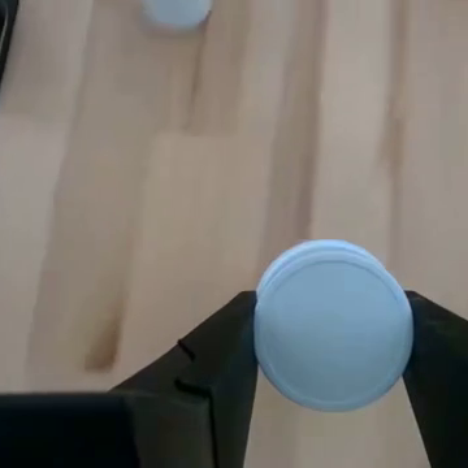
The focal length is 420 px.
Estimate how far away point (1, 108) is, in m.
0.241
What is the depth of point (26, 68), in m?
0.245
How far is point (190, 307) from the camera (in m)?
0.227
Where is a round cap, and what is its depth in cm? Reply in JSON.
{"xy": [332, 320], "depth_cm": 8.8}
